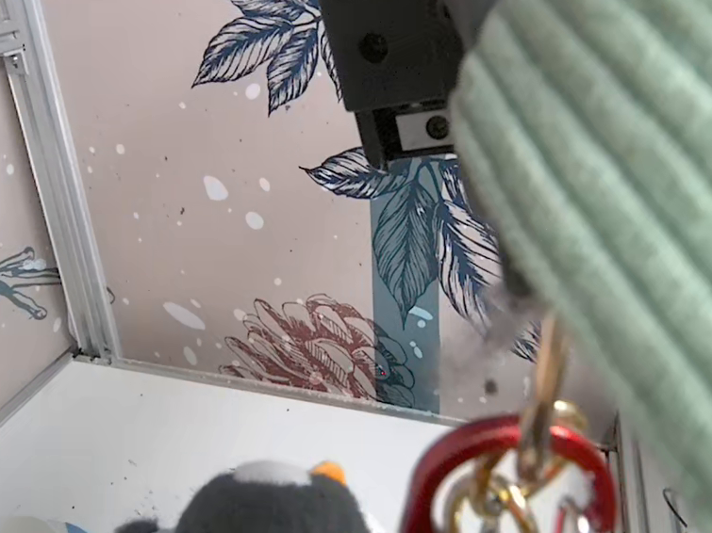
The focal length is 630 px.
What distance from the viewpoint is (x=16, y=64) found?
0.777m

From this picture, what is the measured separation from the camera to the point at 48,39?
776 mm

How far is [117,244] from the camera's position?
2.931 ft

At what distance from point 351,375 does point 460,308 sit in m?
0.189

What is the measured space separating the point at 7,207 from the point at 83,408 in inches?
10.41

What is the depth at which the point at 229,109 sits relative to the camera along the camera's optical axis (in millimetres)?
743

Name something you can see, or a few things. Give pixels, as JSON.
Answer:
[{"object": "gold clasp", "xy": [542, 444]}]

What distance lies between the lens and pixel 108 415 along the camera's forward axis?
0.813m

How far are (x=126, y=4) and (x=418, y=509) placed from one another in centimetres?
75.9

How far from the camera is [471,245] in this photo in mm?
729

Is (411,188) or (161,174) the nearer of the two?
(411,188)

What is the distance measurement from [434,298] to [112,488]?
0.409 m

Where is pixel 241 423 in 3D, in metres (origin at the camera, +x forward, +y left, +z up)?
(0.790, 0.136, -0.175)

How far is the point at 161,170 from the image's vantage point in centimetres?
81.4

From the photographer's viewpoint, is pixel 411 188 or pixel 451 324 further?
pixel 451 324

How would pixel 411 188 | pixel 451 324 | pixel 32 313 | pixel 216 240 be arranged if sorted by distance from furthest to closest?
pixel 32 313
pixel 216 240
pixel 451 324
pixel 411 188

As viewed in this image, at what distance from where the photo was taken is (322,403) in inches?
31.77

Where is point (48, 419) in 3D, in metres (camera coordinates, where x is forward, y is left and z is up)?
(0.815, 0.378, -0.174)
